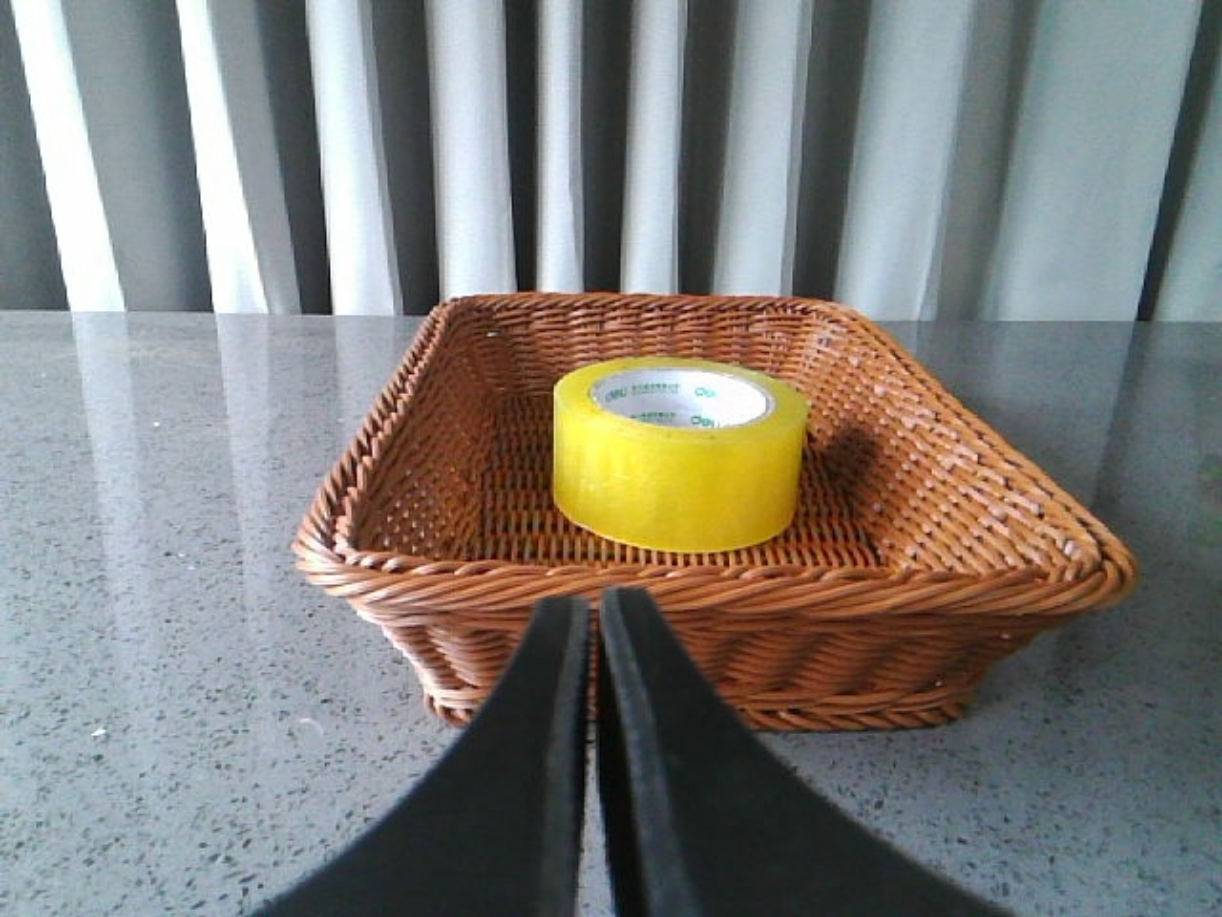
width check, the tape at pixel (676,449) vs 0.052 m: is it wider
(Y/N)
Y
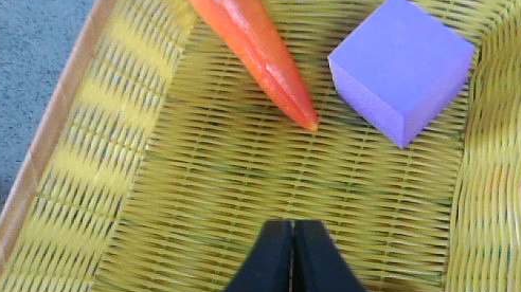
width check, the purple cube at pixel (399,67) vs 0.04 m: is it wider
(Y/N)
Y
